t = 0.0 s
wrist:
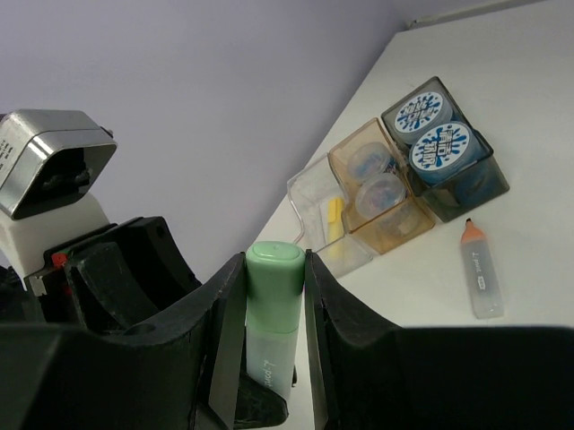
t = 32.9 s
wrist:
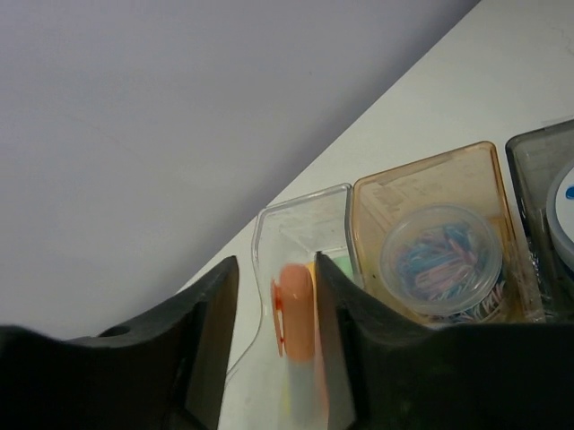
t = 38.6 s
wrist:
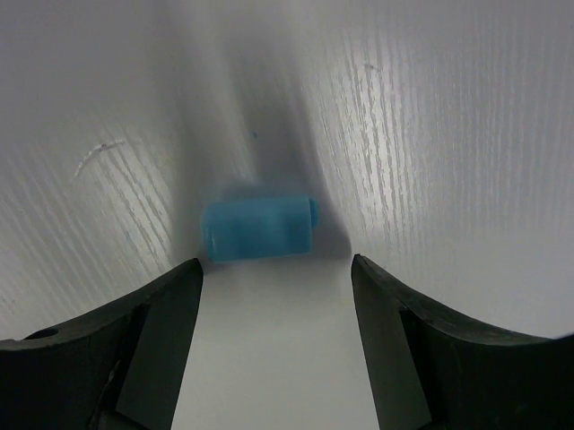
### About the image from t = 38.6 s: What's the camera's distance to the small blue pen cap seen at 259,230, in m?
0.134 m.

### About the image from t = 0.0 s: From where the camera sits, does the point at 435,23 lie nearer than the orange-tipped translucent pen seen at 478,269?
No.

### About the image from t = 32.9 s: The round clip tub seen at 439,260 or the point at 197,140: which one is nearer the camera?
The round clip tub seen at 439,260.

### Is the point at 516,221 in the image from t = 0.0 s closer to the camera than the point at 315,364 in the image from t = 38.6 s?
No.

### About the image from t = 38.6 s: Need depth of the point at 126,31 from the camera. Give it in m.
0.113 m.

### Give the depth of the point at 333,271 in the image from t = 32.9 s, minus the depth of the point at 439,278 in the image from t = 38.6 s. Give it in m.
-0.051 m.

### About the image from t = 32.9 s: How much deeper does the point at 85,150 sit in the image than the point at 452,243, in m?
0.136 m.

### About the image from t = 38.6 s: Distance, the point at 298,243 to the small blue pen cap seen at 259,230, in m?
0.016 m.

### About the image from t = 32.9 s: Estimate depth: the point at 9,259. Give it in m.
0.345 m.

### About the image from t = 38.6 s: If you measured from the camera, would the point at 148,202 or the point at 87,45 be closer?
The point at 87,45.

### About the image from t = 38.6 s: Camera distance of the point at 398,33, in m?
0.121 m.

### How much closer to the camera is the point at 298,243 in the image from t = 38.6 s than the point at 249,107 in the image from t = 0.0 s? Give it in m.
0.462 m.

